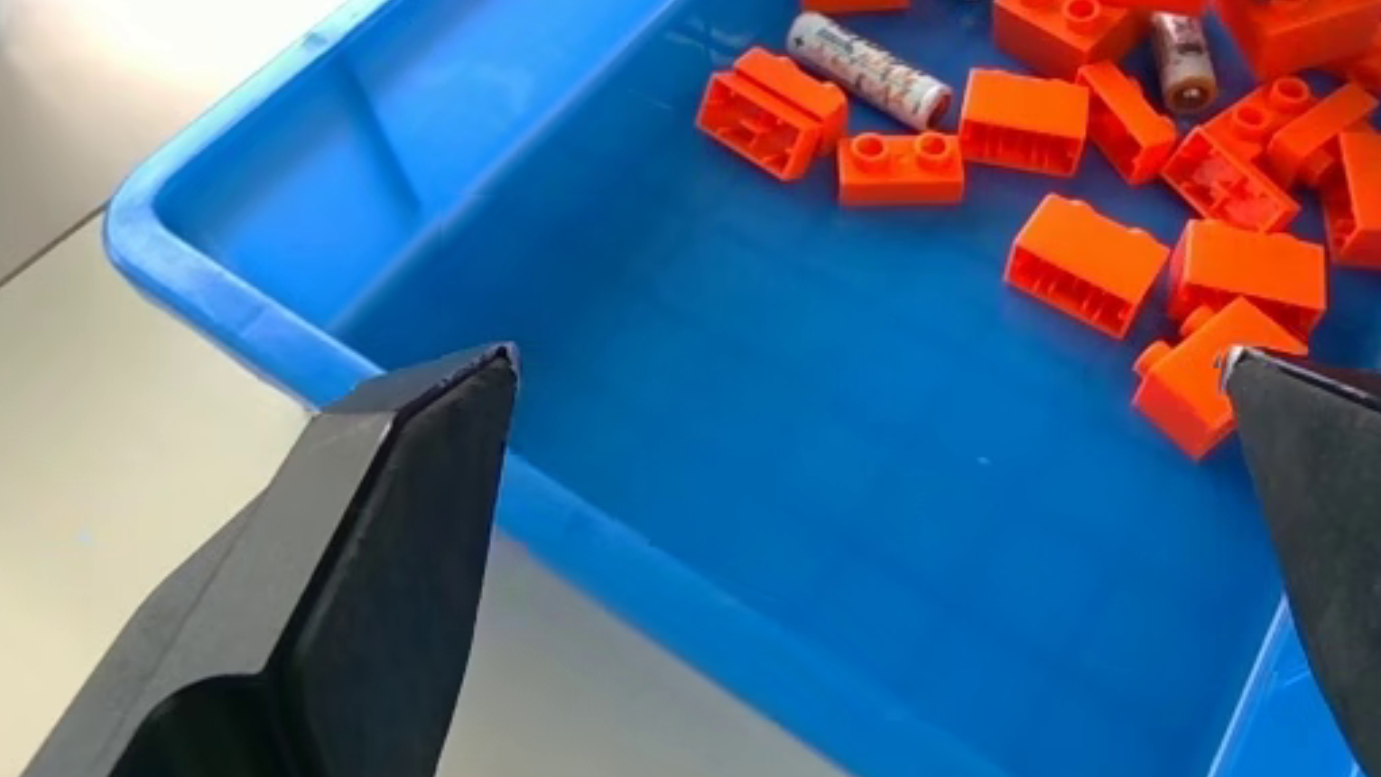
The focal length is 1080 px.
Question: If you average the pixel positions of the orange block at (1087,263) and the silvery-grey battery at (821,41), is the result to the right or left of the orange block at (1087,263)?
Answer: left

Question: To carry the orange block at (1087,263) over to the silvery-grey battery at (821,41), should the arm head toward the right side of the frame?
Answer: no

